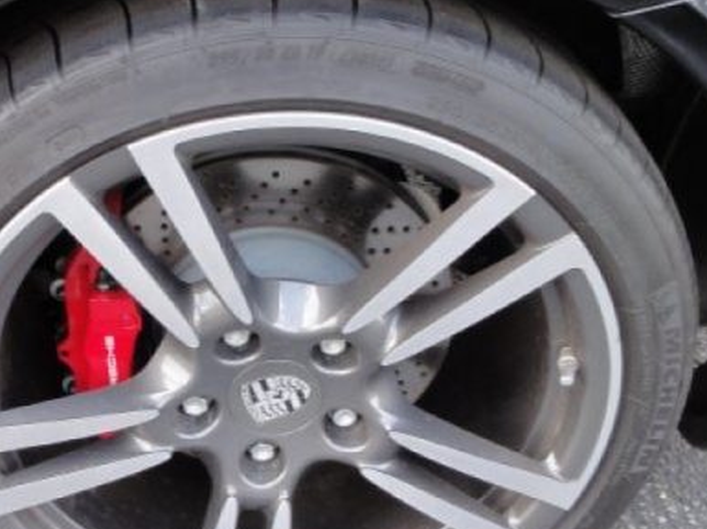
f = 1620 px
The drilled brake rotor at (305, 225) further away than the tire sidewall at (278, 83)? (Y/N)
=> Y
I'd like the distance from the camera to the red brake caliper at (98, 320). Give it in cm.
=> About 138 centimeters from the camera.
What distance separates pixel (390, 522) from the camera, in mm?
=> Pixel (390, 522) sits about 1505 millimeters away.
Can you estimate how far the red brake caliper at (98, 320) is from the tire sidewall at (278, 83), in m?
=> I'd say 0.31 meters.
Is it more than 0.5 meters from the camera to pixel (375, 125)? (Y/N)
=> Y
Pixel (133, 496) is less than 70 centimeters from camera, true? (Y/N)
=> N
